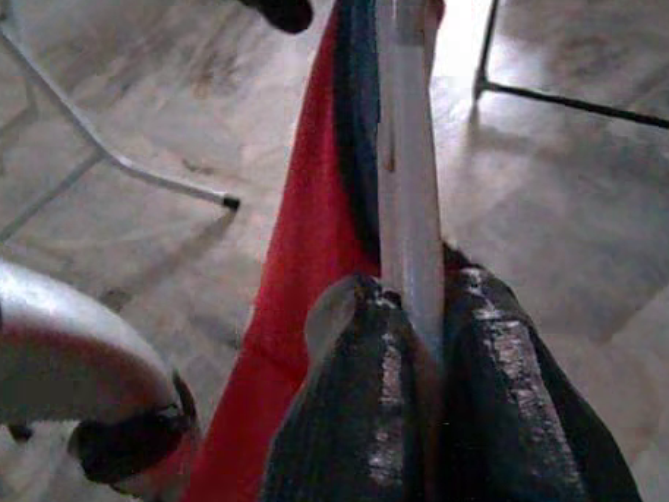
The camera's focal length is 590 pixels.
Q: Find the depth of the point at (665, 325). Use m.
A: 0.806 m.
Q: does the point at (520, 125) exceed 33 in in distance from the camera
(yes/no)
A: Yes.
